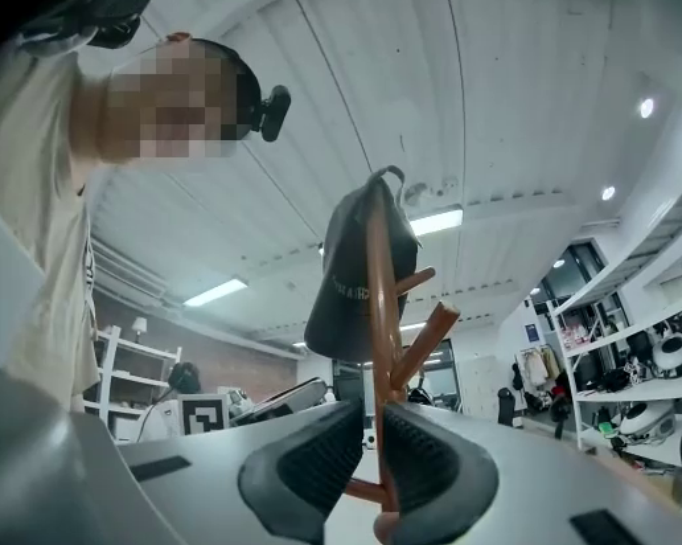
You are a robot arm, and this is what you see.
distance from the stand at 377,345 to the point at 249,263? Round it. It's about 2.5 metres.
Please identify which of the point at 389,389 and the stand at 377,345 is nearest the camera. The point at 389,389, I think.
How far into the scene is the point at 286,302, counting from the camera? Round it. Around 3.3 metres.
What's the distance to the point at 286,271 from the camera position? Round it. I'd estimate 2.3 metres.
From the camera, how far is the point at 249,263? Round it. Looks like 2.4 metres.
The point at 487,409 vs the point at 403,123: how much deeper into the scene is the first? Round it. 2.0 metres farther.
Can you tell how far the point at 267,303 is from the camera? Round it. Its depth is about 3.3 metres.
So how far is the point at 389,389 from the point at 286,302? Round it. 3.3 metres or so.
